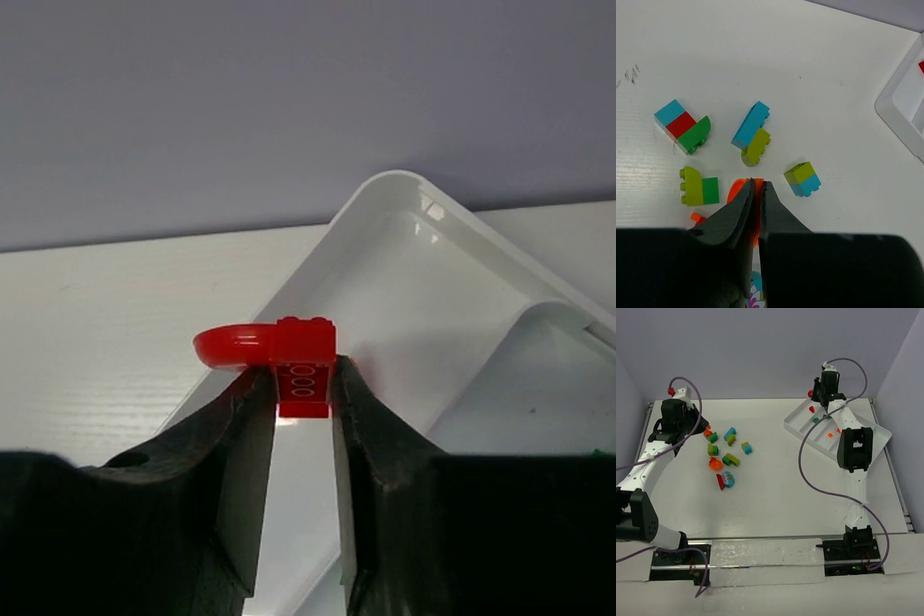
gap between jaw tips and the white tray @ (414, 195)?
[1] 2.2 inches
[2] 12.6 inches
[3] 7.0 inches
[4] 3.9 inches
Answer:
4
What's the straight-line gap from fingertip to the red brick @ (305, 346)?
[1] 1.1 inches
[2] 1.9 inches
Answer:
1
